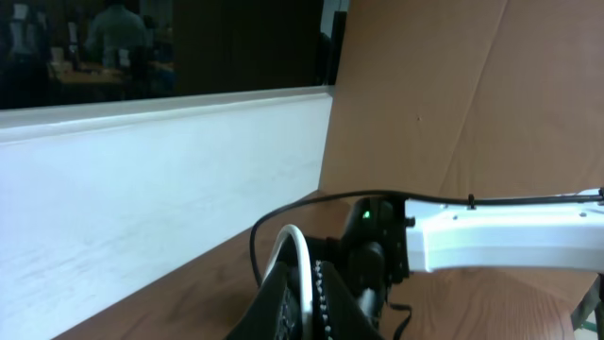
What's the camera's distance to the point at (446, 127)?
33.9 inches.

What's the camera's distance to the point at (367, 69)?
37.1 inches.

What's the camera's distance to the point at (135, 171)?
21.1 inches.

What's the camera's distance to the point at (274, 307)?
2.6 inches.

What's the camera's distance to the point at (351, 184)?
42.9 inches.

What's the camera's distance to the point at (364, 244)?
11.5 inches.

